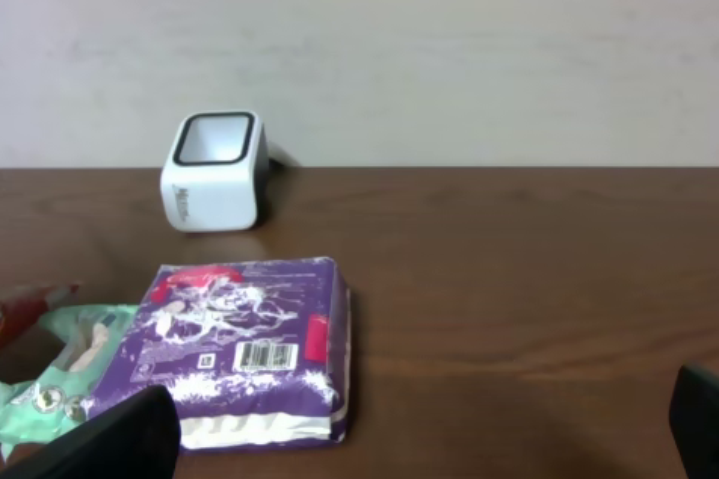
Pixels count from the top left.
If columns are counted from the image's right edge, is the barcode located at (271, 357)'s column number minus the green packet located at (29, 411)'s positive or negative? negative
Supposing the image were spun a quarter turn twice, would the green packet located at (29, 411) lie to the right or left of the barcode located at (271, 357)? right
